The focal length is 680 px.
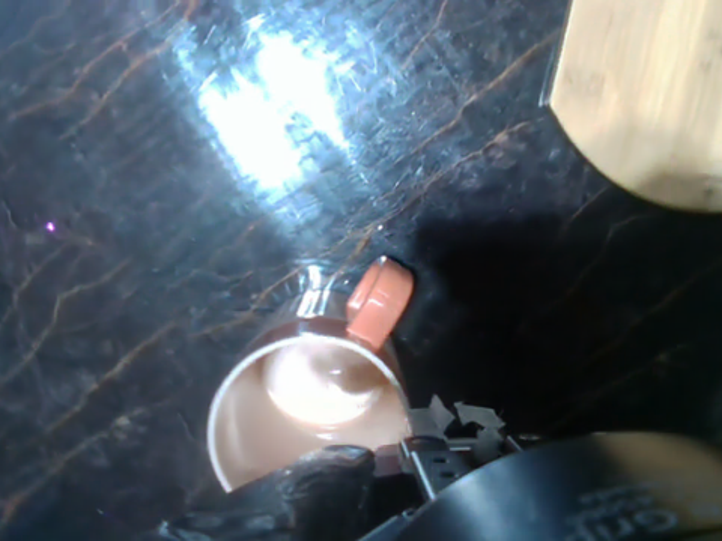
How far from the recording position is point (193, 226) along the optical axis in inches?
14.12

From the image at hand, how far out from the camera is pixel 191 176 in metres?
0.355

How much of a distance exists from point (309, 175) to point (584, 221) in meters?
0.146

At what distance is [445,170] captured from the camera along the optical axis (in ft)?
1.169

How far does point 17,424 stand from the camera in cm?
37.5

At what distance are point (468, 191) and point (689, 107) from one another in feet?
0.374

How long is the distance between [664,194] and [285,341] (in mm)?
214

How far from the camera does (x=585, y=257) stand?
0.364m

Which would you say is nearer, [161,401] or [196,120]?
[196,120]

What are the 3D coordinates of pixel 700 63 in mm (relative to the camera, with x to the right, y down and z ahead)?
(166, -101, 343)

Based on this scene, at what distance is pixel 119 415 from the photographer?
37.5cm

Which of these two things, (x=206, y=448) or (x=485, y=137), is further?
(x=206, y=448)

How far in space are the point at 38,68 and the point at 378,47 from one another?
0.573 feet

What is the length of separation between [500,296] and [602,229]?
0.206 feet

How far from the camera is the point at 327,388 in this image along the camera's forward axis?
0.372 meters

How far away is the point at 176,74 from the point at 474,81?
0.499 ft

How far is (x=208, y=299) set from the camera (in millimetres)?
365

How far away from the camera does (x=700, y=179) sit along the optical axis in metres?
0.351

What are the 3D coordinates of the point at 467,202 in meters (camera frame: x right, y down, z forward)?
(0.055, -0.036, 0.359)

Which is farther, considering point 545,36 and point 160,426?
point 160,426

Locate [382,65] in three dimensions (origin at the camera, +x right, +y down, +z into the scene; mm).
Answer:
(11, -104, 348)
